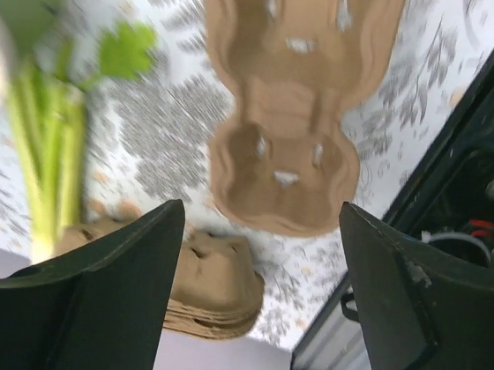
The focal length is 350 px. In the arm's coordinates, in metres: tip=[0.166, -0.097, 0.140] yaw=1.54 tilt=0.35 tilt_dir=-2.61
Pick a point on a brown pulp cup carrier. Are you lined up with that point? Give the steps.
Brown pulp cup carrier: at (302, 25)
Where the gripper would land: (289, 123)
Error right in the picture: about 0.000 m
Error up in the picture: about 0.051 m
Picture right, in the arm's axes = (cos(yaw), sin(yaw)) = (cos(1.54), sin(1.54)) = (0.031, 1.000)
Picture up, in the arm's axes = (-sin(yaw), cos(yaw)) = (-1.000, 0.031)
Move = error right * picture right + error up * picture up = 0.000 * (0.031, 1.000) + 0.051 * (-1.000, 0.031) = (-0.051, 0.002) m
Target = tip + move = (0.166, -0.097) + (-0.051, 0.002) = (0.115, -0.095) m
Distance to move = sqrt((-0.051)^2 + 0.002^2) = 0.051 m
Lined up (within 0.02 m)? 0.051 >= 0.02, so no
